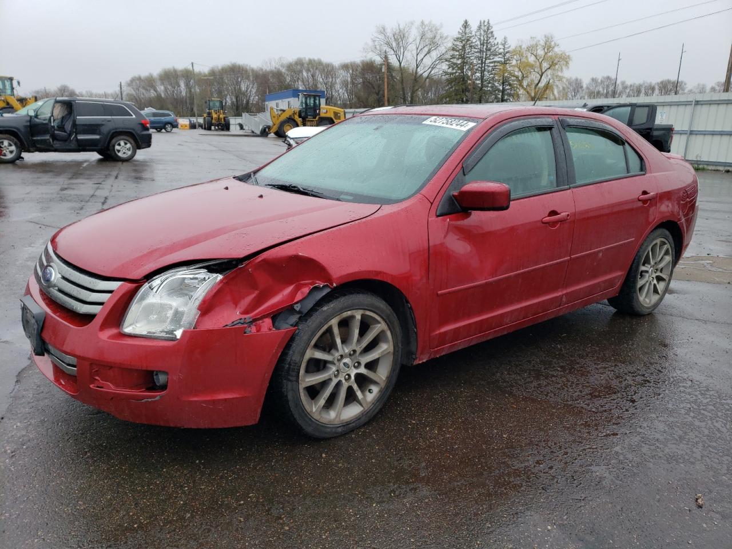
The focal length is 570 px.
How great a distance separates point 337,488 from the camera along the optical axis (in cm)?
246

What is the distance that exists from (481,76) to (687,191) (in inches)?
2912

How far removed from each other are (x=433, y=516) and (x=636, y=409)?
1.58 meters

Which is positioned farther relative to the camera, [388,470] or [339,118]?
[339,118]

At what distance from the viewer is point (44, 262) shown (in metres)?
2.93

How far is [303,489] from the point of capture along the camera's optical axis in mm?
2449

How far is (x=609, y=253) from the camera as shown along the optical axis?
160 inches

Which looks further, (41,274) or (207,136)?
(207,136)

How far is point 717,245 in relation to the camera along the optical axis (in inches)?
301

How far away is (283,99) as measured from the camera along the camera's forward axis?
48.7 m

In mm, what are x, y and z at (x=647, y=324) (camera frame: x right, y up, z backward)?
(2264, -402, -4586)

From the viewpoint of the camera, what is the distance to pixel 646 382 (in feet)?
11.8

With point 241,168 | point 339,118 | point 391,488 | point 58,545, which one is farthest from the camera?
point 339,118

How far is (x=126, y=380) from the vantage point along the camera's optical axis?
237 cm

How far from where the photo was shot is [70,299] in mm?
2561

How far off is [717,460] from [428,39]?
7969cm

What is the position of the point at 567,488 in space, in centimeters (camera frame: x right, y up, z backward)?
(89, -95, -252)

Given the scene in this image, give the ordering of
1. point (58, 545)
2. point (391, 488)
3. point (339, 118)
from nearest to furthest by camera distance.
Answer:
1. point (58, 545)
2. point (391, 488)
3. point (339, 118)

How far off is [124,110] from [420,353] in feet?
51.1

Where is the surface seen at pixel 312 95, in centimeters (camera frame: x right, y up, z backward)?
(-355, 1186, -3788)

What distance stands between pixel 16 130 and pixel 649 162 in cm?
1568

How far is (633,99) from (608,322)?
23.7m

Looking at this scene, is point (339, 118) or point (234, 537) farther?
point (339, 118)
